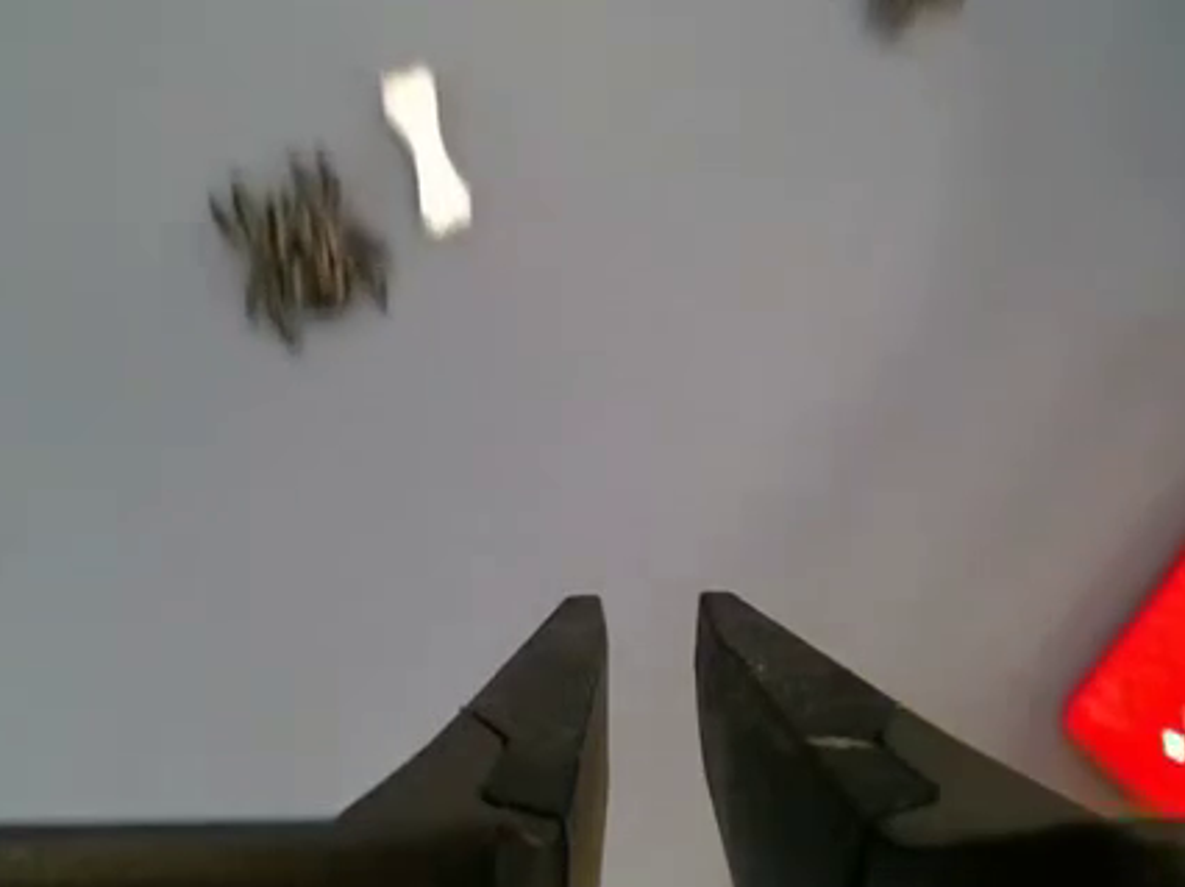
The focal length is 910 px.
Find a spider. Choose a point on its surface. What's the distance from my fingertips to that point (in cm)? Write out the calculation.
Where the fingertips would meet: pixel (648, 653), depth ≈ 10.9 cm
Spider: pixel (318, 259), depth ≈ 16.3 cm
Forward = object depth - fingertip depth = 16.3 - 10.9 = 5.4 cm
Right of the fingertips ≈ -5.4 cm
Down from the fingertips ≈ -6.2 cm
Distance = √(forward² + right² + down²) = √(5.4² + (-5.4)² + (-6.2)²) = 9.8 cm
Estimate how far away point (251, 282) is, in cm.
16.1
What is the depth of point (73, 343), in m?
0.156
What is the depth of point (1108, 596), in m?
0.234
